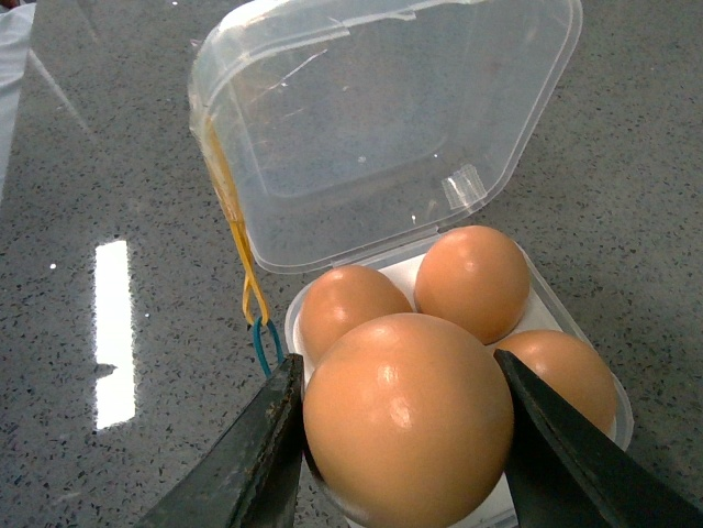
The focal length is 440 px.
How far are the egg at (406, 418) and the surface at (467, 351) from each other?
18 mm
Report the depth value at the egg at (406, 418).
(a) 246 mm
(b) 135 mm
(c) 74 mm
c
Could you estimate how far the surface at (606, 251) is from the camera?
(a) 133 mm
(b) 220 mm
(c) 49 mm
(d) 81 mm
b
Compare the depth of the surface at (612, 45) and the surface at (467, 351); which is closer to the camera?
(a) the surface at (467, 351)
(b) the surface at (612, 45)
a
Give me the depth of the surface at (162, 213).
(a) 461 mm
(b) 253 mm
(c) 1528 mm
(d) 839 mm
b
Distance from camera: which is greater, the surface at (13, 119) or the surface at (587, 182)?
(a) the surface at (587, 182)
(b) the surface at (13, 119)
b
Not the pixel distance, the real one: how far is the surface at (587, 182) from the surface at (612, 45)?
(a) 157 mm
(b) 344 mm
a
